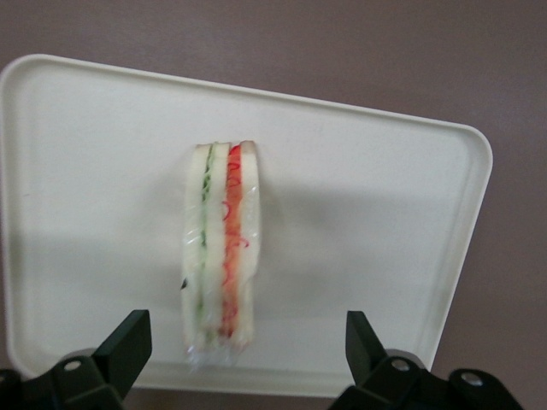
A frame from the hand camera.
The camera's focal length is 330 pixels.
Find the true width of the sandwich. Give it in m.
0.046 m
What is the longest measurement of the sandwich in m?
0.135 m
